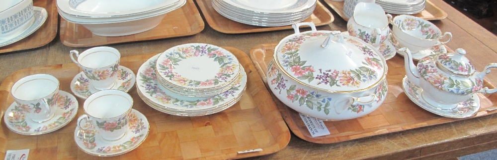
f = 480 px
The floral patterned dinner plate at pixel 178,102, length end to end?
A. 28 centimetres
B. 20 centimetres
B
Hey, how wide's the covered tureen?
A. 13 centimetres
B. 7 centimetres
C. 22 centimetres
C
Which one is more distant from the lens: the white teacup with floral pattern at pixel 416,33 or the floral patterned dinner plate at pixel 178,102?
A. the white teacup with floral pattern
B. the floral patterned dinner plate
A
